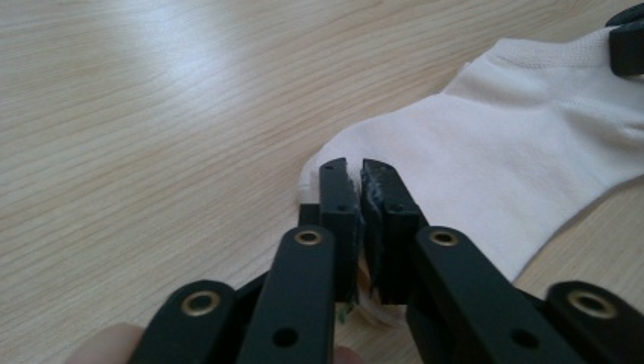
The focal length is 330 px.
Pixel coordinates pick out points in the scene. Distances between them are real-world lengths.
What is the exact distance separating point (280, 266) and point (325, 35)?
0.180 metres

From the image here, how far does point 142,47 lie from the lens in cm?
18.8

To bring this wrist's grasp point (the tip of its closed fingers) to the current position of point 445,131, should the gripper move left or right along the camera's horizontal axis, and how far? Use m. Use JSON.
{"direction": "right", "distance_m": 0.047}

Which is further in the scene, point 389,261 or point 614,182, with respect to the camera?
point 614,182

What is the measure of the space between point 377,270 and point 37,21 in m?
0.243

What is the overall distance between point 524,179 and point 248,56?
0.510 ft

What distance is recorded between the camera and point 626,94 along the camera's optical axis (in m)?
0.152

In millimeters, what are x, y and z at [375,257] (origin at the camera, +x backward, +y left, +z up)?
(-82, -13, -19)

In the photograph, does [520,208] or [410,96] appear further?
[410,96]

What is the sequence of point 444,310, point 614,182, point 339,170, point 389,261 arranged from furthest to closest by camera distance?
point 614,182, point 339,170, point 389,261, point 444,310

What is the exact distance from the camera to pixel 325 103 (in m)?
0.173

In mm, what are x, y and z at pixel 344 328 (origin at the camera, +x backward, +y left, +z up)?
(-105, -7, -47)

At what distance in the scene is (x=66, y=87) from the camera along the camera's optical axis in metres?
0.166

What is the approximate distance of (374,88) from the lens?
0.183 m

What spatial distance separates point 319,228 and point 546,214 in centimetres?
10.1

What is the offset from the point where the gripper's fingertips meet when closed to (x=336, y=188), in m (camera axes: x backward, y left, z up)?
(0.023, 0.006, 0.006)

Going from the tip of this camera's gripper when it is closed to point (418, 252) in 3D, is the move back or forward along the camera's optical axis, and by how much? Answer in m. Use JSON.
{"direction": "back", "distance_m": 0.043}

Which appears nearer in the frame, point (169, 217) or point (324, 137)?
point (169, 217)

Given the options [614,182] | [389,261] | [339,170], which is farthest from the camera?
[614,182]

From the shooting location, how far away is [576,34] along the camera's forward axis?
23.2 centimetres

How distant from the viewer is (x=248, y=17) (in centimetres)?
21.3

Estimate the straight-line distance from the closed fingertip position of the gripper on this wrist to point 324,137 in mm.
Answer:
55

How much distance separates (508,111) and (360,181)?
0.337ft

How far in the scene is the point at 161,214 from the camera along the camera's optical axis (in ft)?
0.428

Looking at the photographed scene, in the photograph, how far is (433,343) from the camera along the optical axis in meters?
0.065

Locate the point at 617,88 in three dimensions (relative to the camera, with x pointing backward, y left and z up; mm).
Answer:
(-153, -138, 44)
